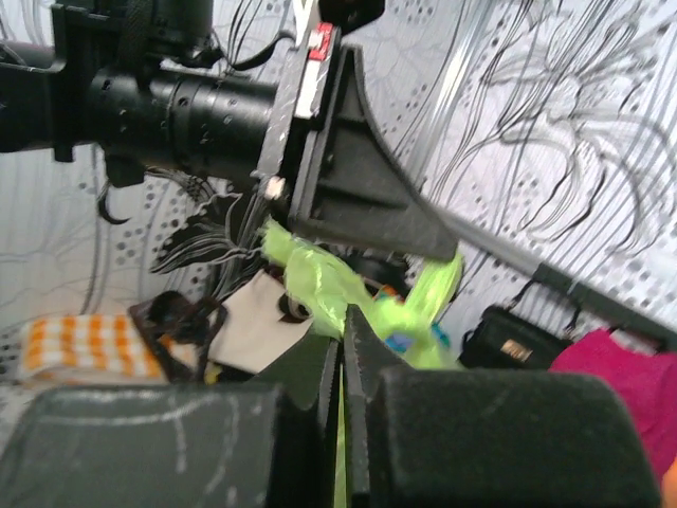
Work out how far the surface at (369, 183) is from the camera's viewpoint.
About 193 millimetres from the camera.
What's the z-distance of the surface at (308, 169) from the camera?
The depth is 183 millimetres.
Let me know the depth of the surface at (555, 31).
740 millimetres, roughly.
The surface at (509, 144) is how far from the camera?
Roughly 797 millimetres.
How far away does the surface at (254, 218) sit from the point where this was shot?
I'd say 820 millimetres.
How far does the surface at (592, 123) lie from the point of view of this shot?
Close to 681 millimetres.
